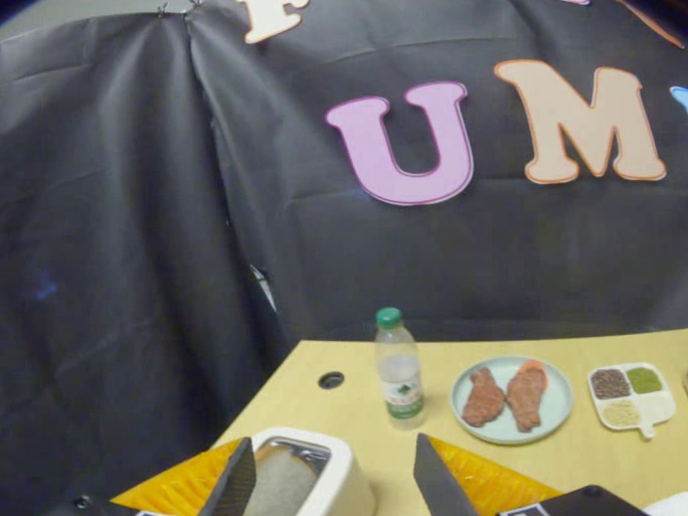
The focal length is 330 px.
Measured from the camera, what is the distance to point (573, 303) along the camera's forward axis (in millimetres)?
639

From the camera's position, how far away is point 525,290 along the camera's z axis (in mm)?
686

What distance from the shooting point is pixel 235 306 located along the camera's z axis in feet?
2.67

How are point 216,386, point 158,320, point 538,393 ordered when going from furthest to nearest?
point 216,386
point 158,320
point 538,393

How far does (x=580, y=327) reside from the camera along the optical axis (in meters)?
0.64

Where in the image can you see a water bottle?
(400, 370)

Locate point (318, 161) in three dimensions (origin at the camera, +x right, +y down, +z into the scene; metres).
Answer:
(-0.061, -0.277, 0.787)

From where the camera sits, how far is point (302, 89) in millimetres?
732

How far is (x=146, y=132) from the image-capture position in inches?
26.35

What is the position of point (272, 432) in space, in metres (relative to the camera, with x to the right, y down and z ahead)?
(-0.079, 0.212, 0.302)

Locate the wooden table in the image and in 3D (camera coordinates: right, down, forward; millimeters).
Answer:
(593, 456), at (363, 294, 278)

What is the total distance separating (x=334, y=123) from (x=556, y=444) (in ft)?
2.81

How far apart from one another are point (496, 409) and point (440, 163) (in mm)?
571

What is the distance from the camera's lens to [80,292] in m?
0.53

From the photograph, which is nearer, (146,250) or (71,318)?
(71,318)

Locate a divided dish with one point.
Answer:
(631,395)

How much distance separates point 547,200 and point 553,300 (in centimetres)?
26.6

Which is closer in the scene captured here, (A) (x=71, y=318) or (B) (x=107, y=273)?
(A) (x=71, y=318)

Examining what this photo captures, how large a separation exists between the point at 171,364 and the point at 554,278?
91.7 centimetres

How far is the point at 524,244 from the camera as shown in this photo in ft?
2.17
